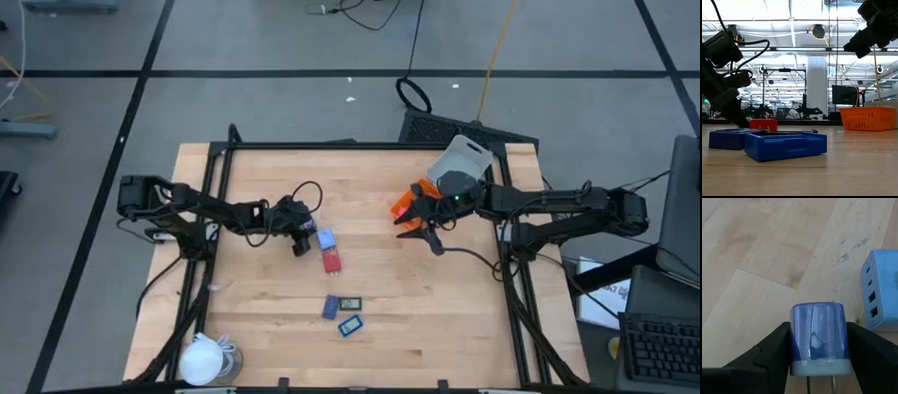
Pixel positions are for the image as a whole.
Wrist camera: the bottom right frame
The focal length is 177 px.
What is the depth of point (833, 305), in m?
0.082
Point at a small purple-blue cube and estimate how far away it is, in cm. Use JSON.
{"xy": [819, 337], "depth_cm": 7.8}
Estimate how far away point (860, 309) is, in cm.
10.1
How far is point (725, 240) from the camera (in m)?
0.110
